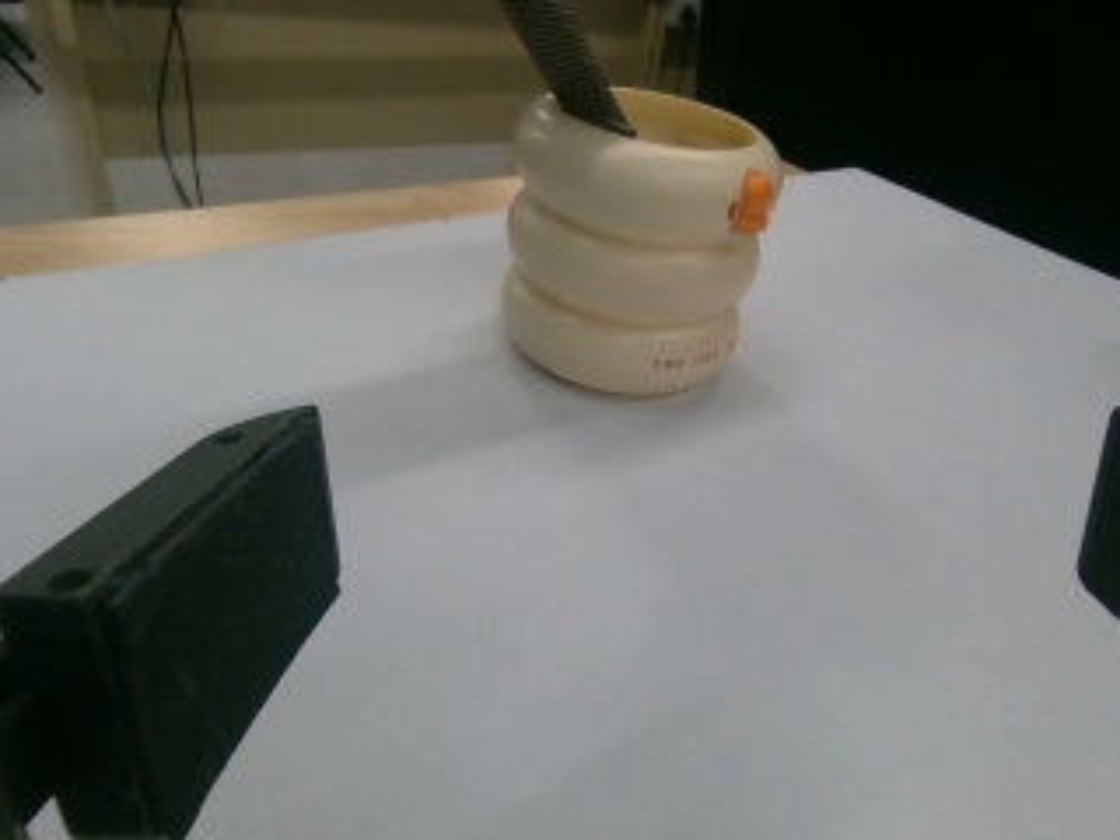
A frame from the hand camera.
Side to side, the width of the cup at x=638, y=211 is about 97 millimeters.
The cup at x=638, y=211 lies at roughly 258 millimeters from the camera.
